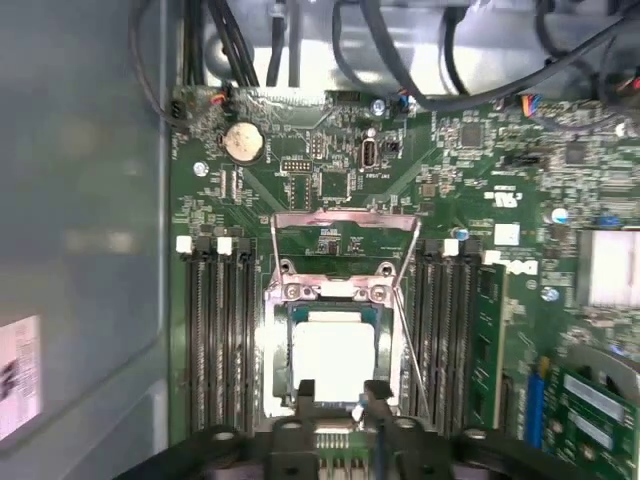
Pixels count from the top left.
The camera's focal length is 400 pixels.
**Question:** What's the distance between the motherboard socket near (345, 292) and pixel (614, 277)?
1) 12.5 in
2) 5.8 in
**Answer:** 2

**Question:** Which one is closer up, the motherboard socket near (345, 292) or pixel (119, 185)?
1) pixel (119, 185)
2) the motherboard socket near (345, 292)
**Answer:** 1

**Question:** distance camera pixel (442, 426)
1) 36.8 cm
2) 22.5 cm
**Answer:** 2

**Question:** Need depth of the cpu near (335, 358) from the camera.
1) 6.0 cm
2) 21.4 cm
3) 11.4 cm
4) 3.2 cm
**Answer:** 2

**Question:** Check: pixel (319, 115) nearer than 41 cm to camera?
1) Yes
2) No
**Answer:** 1

